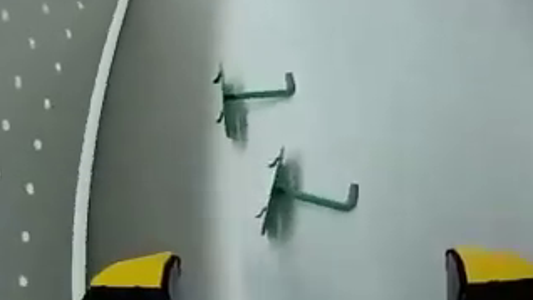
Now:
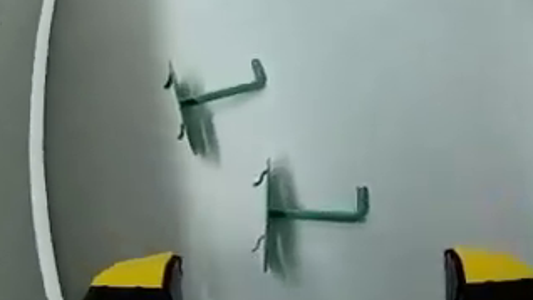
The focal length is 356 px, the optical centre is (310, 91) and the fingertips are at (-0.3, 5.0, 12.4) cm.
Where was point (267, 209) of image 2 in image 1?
[272, 186]
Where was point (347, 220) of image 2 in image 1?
[338, 208]
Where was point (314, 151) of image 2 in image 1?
[323, 150]
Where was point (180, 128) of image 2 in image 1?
[220, 114]
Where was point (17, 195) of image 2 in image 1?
[66, 178]
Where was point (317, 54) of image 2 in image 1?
[340, 75]
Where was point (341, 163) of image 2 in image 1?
[342, 163]
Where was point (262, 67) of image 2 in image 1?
[293, 79]
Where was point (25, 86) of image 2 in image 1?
[89, 85]
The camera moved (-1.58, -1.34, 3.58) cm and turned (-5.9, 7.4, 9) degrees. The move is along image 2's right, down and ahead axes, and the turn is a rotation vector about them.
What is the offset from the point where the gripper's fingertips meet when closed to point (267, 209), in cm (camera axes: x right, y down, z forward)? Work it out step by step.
Same point in image 1: (272, 186)
Lens distortion: small
Corrected for the turn = (272, 186) rotated by (5.9, -7.4, -9) degrees = (239, 158)
Disparity in y = 158 − 209 = -51 px
Pixels from centre = 158 − 91 = 67 px
Depth = (focal length × move down − pixels from centre × move ahead) ÷ disparity = (356 × (-1.34) − 67 × 3.58) ÷ (-51) = (-477.04 − 239.86) ÷ (-51) = -716.9 ÷ (-51) = 14.1 cm
Right of the camera ≈ -1.8 cm
Down from the camera ≈ 4.9 cm
From the fingertips = (right, down, depth) − fingertips = (-1.8, 4.9, 14.1) − (-0.3, 5.0, 12.4) = (-1.5, -0.1, 1.7) cm
Would closing now pinch that exact spot? no
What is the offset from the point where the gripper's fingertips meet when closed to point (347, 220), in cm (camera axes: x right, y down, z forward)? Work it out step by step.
Same point in image 1: (338, 208)
Lens distortion: small
Corrected for the turn = (338, 208) rotated by (5.9, -7.4, -9) degrees = (307, 166)
Disparity in y = 166 − 220 = -54 px
Pixels from centre = 166 − 91 = 75 px
Depth = (focal length × move down − pixels from centre × move ahead) ÷ disparity = (356 × (-1.34) − 75 × 3.58) ÷ (-54) = (-477.04 − 268.5) ÷ (-54) = -745.54 ÷ (-54) = 13.8 cm
Right of the camera ≈ 1.5 cm
Down from the camera ≈ 5.3 cm
From the fingertips = (right, down, depth) − fingertips = (1.5, 5.3, 13.8) − (-0.3, 5.0, 12.4) = (1.8, 0.3, 1.4) cm
Would closing now pinch that exact spot? maybe
